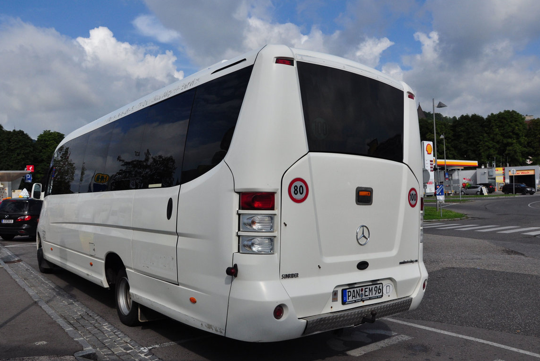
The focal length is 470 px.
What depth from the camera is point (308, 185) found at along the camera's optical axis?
4.06 metres

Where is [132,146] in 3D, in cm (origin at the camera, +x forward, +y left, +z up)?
(594, 175, 44)

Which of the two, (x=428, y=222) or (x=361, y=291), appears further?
(x=428, y=222)

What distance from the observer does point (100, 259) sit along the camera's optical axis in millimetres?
6548

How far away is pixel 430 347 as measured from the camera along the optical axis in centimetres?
507

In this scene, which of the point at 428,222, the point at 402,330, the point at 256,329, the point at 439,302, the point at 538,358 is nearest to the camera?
the point at 256,329

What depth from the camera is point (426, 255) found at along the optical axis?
475 inches

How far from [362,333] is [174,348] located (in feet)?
7.27

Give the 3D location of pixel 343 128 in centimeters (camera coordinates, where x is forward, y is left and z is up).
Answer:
(442, -70, 49)

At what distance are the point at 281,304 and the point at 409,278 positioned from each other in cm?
169

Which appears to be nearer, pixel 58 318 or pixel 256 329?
pixel 256 329

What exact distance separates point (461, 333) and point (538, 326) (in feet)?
3.61

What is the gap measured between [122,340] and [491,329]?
4.43 m

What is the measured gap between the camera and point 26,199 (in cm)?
1884

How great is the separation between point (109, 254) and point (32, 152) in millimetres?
83237

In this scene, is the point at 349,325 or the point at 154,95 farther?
the point at 154,95

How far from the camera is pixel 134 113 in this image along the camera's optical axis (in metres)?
6.12

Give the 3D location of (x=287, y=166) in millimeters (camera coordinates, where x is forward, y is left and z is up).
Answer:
(3930, -144, 120)

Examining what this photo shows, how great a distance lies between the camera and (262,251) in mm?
3786

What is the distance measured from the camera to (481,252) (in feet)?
41.2

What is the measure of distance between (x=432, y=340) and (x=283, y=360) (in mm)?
1843

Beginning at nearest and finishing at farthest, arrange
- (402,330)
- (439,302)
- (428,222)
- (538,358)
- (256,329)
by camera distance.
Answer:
1. (256,329)
2. (538,358)
3. (402,330)
4. (439,302)
5. (428,222)

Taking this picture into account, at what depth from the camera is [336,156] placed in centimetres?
429
